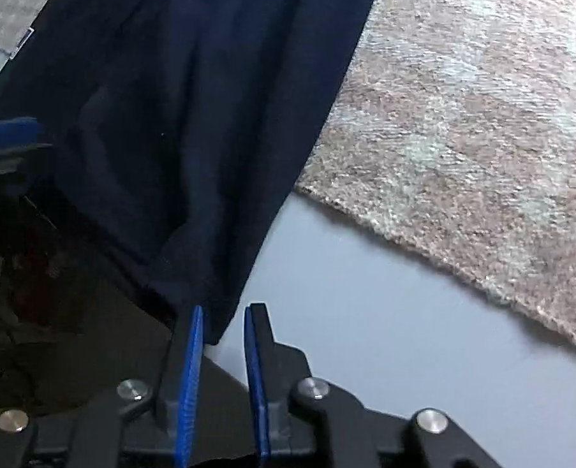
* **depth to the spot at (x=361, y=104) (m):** 0.148
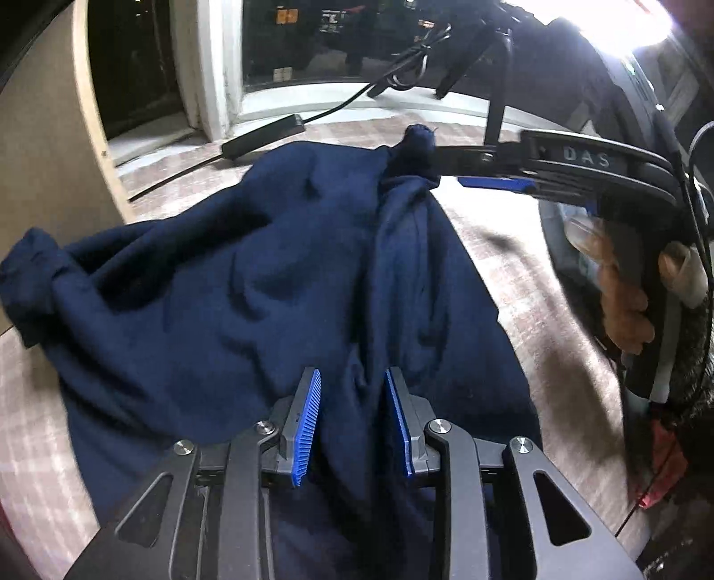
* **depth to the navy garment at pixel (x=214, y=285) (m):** 0.133
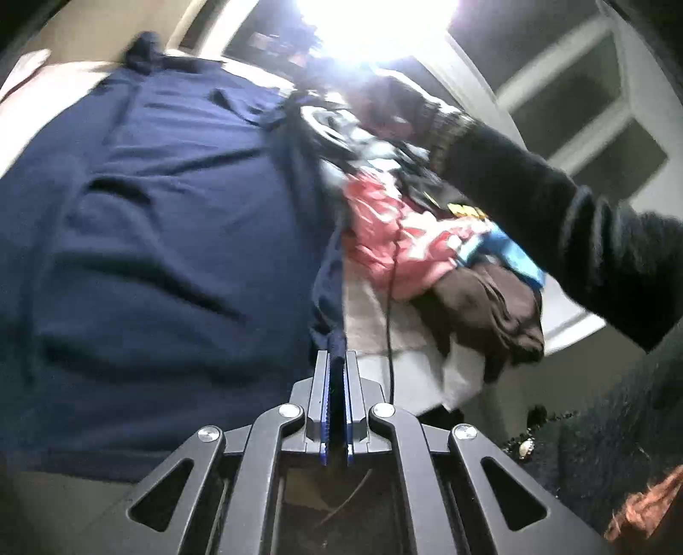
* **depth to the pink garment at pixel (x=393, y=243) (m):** 0.302
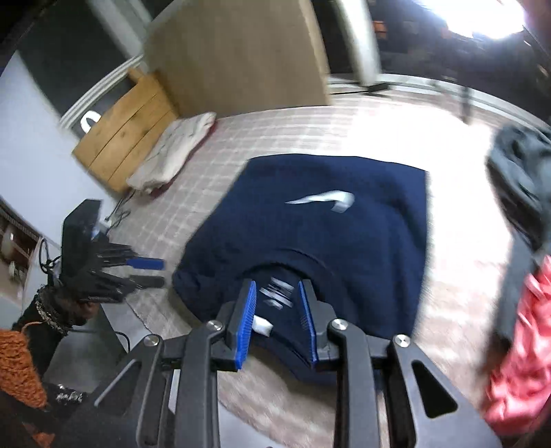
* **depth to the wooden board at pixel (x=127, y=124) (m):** 0.511
